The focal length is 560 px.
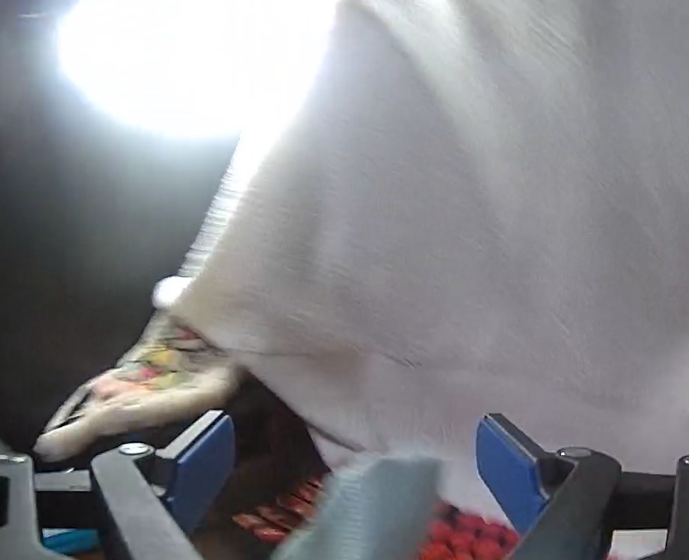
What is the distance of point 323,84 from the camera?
0.398 metres

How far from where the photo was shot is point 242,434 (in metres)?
0.414

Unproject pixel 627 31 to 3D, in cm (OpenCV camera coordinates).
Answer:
(16.4, -14.5, 27.9)

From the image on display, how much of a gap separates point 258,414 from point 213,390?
6.1 cm

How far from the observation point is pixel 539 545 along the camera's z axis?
6.4 centimetres

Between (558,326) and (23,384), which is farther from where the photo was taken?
(23,384)

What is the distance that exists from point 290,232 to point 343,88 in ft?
0.362

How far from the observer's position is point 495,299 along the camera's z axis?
0.364 metres

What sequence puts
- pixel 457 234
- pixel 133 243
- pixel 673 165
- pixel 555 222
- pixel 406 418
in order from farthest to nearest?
pixel 133 243 > pixel 406 418 > pixel 457 234 > pixel 555 222 > pixel 673 165

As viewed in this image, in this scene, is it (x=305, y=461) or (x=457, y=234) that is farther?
(x=305, y=461)

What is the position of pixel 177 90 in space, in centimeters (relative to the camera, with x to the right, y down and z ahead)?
(-15.9, -18.0, 50.2)

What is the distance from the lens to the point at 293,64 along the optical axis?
412 mm

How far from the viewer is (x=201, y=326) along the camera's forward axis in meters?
0.415

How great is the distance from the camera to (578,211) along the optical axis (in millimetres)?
320

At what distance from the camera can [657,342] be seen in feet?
1.005

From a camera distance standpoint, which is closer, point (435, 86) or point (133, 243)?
point (435, 86)

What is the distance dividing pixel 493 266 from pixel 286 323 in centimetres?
14.8

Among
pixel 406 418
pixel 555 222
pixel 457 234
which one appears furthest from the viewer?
pixel 406 418

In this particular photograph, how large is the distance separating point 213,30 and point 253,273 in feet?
0.919

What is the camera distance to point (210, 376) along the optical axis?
0.373 metres

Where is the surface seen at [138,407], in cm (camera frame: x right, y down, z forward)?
(-13.1, 8.0, 34.0)

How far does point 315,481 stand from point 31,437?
0.246 m

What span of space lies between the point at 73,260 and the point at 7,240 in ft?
0.210
